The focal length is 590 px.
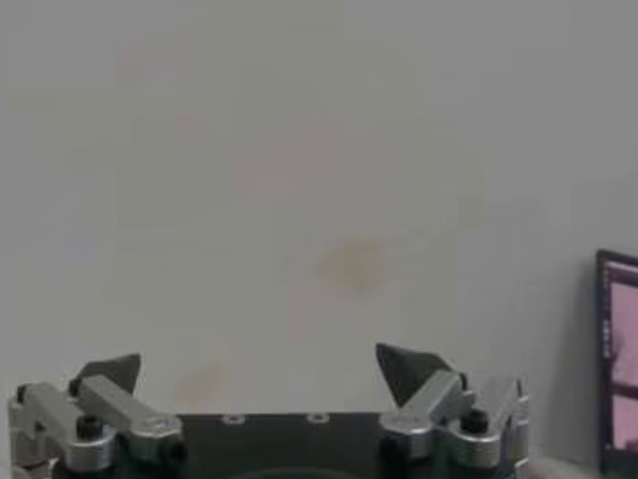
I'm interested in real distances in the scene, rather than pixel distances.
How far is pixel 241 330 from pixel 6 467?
0.321 metres

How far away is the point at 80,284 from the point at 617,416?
636mm

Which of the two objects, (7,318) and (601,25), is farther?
(601,25)

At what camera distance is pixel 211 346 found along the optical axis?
0.703 meters

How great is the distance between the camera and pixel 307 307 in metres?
0.724

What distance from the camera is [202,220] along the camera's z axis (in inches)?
27.52

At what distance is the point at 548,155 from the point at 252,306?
0.415 meters

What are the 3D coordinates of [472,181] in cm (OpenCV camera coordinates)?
(18.6, -7.2, 75.8)

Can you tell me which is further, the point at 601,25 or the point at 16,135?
the point at 601,25

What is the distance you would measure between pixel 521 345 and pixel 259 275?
34.0cm

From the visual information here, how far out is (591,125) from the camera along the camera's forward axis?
2.570 feet

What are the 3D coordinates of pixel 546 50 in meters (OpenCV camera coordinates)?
(0.281, -0.237, 0.772)

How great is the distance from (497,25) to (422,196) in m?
0.234

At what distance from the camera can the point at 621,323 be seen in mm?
751

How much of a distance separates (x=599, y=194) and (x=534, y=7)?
0.248 meters

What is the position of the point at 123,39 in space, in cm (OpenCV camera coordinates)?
(-24.0, -24.4, 68.1)

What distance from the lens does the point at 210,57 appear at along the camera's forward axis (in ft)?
2.289

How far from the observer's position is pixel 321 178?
72.5 centimetres

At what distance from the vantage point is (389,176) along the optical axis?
0.740 metres

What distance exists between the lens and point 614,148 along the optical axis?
0.789m
